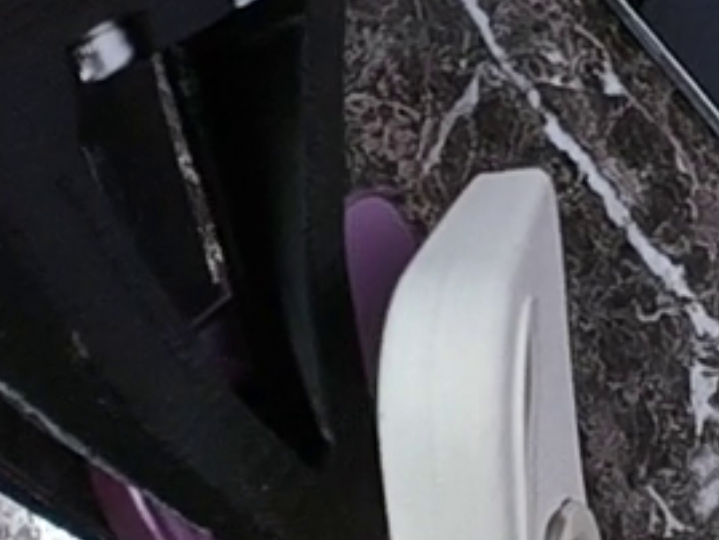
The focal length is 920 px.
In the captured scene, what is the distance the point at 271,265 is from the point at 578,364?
16.6cm

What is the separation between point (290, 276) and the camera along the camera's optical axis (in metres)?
0.096

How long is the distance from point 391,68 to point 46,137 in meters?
0.212

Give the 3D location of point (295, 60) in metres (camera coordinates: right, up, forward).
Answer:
(-0.007, 0.021, 0.089)

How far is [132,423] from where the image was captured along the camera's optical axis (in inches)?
2.82

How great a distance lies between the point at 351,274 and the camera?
0.334ft

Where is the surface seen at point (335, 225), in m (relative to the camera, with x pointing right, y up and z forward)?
(-0.003, 0.005, 0.098)

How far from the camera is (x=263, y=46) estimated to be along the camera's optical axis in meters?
0.090

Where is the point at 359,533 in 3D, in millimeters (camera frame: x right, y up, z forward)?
(0, -28, 96)

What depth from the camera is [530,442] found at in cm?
9.3

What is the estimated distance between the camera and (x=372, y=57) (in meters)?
0.263

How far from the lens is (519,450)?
0.085 meters

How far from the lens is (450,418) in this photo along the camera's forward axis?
84 millimetres

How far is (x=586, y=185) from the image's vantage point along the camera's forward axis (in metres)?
0.257

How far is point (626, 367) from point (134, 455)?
19.4 centimetres

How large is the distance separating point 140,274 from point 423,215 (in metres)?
0.188

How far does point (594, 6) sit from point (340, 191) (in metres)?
0.203

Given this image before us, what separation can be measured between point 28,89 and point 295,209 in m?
0.041
